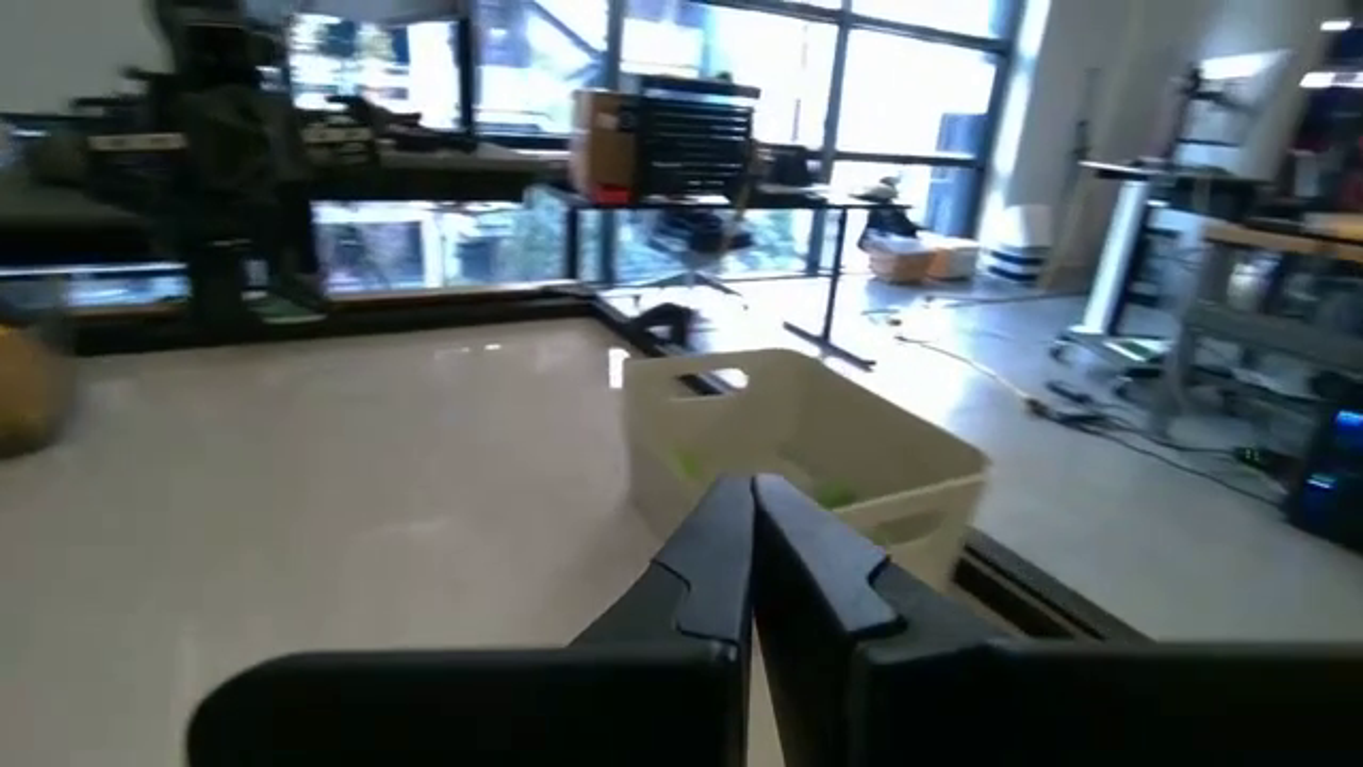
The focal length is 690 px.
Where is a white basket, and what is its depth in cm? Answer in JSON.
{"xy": [801, 427], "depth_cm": 48.0}
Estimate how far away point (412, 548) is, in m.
0.375
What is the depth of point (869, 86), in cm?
448.3
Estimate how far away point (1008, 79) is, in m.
4.867
